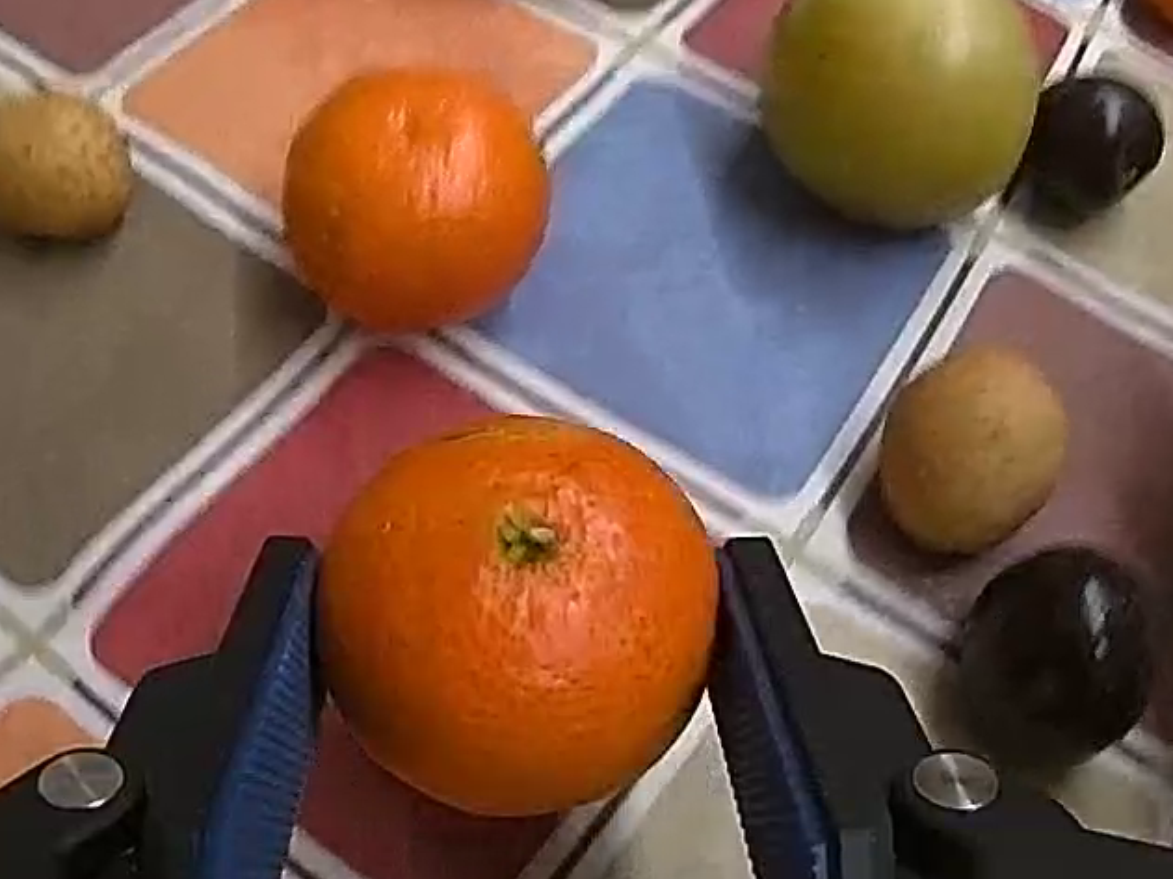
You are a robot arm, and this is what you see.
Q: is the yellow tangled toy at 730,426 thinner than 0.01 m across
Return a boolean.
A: can't see any yellow tangled toy
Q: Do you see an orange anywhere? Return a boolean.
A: true
